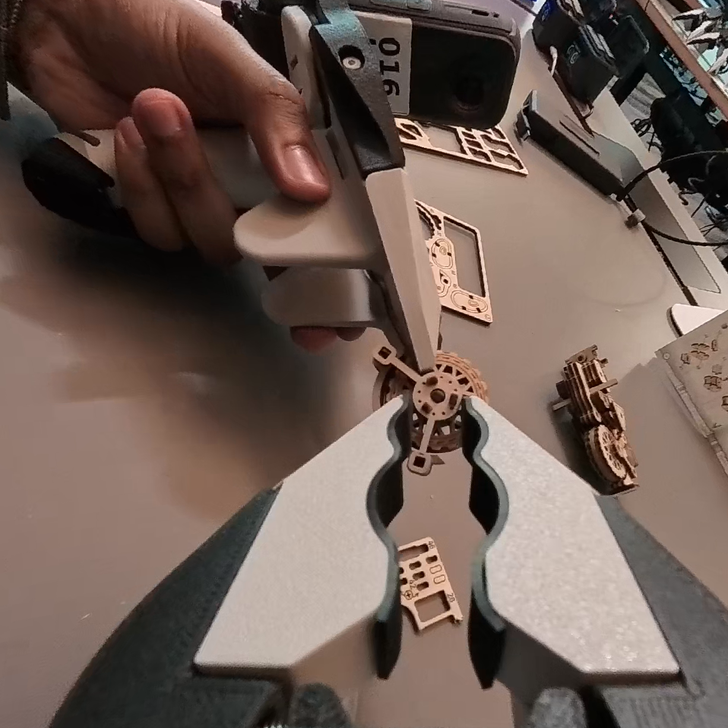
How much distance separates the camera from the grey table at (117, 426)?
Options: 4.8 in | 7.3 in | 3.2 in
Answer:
7.3 in
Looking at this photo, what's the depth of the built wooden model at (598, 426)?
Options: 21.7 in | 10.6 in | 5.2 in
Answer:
10.6 in
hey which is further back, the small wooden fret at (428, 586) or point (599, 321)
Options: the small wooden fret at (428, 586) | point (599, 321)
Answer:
point (599, 321)
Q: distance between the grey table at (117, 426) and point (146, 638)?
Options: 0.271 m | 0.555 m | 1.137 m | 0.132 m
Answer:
0.132 m
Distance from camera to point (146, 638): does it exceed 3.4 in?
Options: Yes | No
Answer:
No
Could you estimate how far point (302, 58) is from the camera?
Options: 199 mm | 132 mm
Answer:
199 mm
